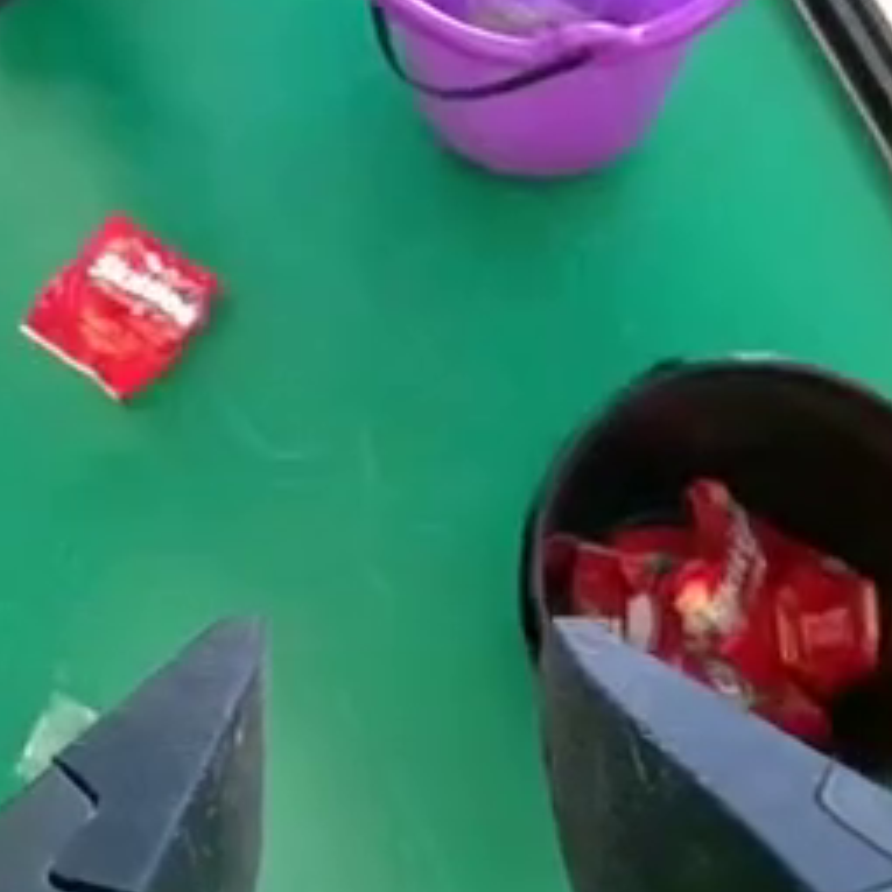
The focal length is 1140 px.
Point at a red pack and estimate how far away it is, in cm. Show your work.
Location: (113, 316)
Edge pixels: (79, 368), (166, 246)
Span in pixels = √((166 − 79)² + (368 − 246)²) = 150 px
Real span ≈ 7.1 cm
Depth = focal length × real span / span in pixels = 1140 × 7.1 / 150 = 54.0 cm
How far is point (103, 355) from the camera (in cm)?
52.3
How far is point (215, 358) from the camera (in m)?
0.526
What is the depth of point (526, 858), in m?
0.446
